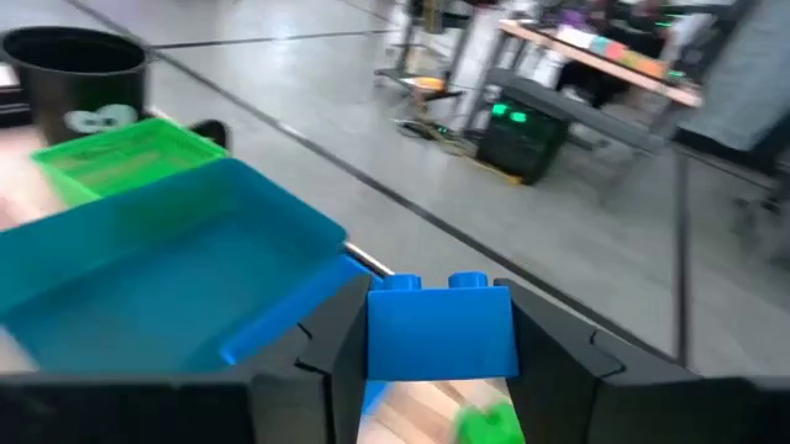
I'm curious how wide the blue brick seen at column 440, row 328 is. Roughly 0.019 meters
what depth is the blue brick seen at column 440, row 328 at Roughly 0.087 meters
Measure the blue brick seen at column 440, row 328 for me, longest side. Roughly 0.032 meters
